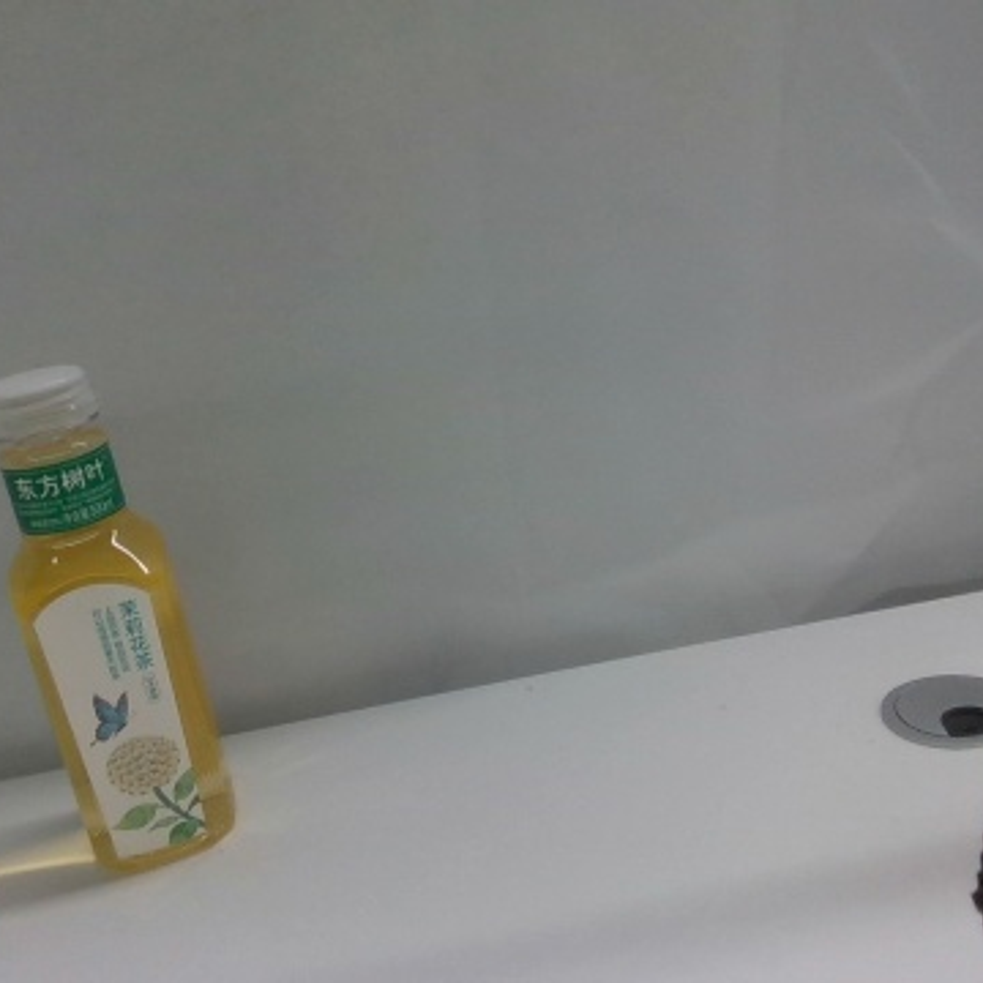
Could the gripper sweep through the whole left half of the photo and hit the bottle at (94, 582)?
A. no B. yes
B
If you traced a finger across the picture starting from its right side, would it hit the bottle at (94, 582) after the round grey grommet?
A. no B. yes
B
Scanning sideways across the image, starting from which edge, left or right, would the round grey grommet turn up sooner?
A. right B. left
A
